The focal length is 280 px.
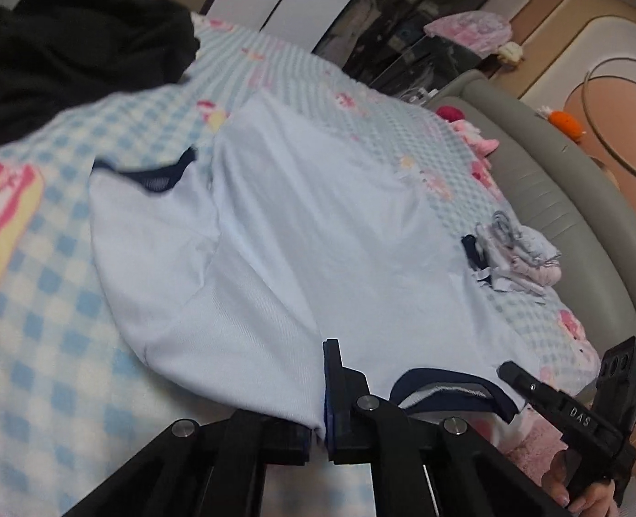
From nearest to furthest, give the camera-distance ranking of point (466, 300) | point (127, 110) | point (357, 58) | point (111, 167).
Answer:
point (111, 167) → point (127, 110) → point (466, 300) → point (357, 58)

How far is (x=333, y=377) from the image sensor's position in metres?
0.095

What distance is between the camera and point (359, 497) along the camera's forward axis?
13.0 centimetres

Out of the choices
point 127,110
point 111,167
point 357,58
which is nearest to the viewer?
point 111,167

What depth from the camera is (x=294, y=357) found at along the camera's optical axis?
0.098 meters

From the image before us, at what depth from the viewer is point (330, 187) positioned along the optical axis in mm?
307

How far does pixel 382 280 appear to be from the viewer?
0.252 m

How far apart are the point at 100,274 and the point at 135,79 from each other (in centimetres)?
27.4

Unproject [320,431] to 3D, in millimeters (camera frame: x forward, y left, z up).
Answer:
(76, -1, -54)

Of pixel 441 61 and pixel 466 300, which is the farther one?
pixel 441 61

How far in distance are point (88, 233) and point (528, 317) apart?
58.8 centimetres

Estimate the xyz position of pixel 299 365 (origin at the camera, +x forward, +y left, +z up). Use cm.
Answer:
(9.6, 0.7, -3.8)

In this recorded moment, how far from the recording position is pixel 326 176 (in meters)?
0.318

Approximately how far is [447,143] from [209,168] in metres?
0.904

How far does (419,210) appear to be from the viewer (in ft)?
1.349

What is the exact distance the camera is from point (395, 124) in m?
0.831

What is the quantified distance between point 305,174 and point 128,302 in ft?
0.755

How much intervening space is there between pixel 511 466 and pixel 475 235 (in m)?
0.620

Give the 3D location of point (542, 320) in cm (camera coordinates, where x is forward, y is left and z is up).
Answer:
(39.3, -42.2, -10.8)

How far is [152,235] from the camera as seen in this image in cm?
14.1

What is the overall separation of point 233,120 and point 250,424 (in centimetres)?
31.8

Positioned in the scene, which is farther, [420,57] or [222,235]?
[420,57]

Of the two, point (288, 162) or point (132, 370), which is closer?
point (132, 370)
